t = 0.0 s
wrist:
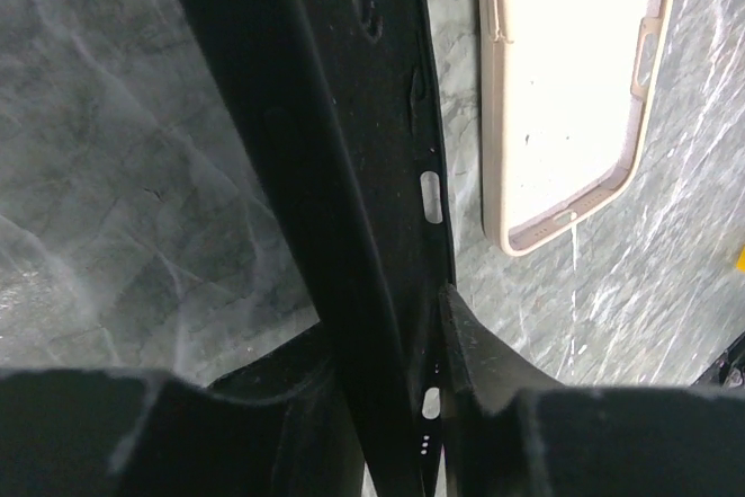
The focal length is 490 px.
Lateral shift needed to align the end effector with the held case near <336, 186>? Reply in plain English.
5 mm to the left, more or less.
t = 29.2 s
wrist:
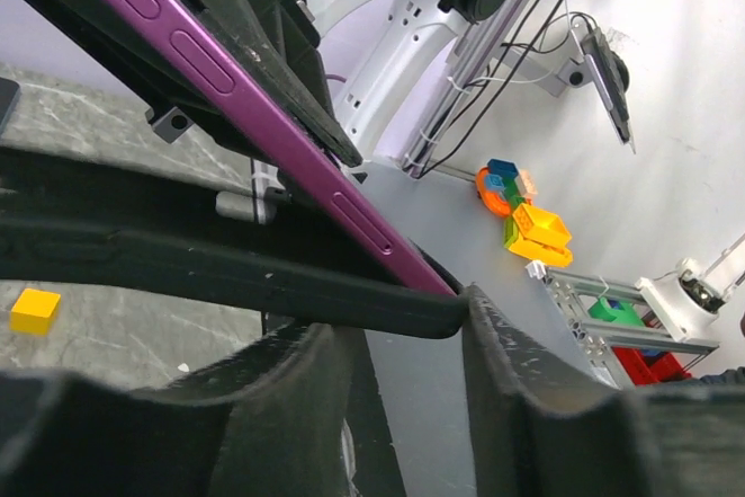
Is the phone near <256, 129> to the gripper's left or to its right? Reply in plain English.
Left, judging by the image.
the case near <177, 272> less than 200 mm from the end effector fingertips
Yes
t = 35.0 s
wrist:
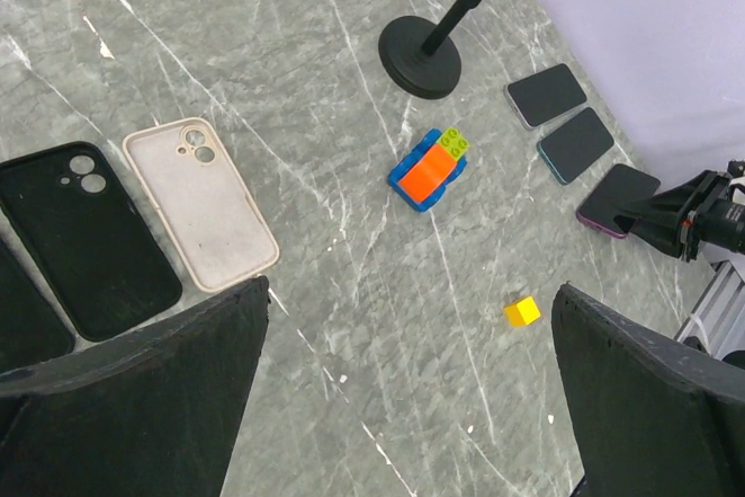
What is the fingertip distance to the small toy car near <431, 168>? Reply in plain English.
I estimate 353 mm.
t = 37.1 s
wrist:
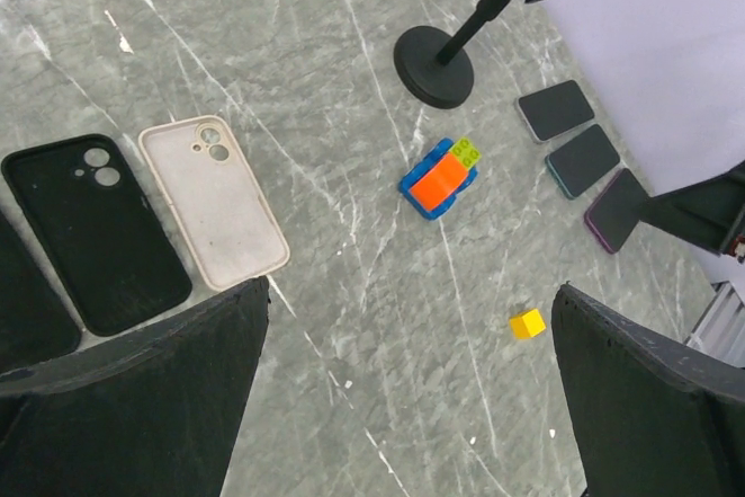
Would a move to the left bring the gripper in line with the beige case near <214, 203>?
Yes
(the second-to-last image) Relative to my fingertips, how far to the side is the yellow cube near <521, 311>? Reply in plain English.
Best guess: 105 mm to the right.
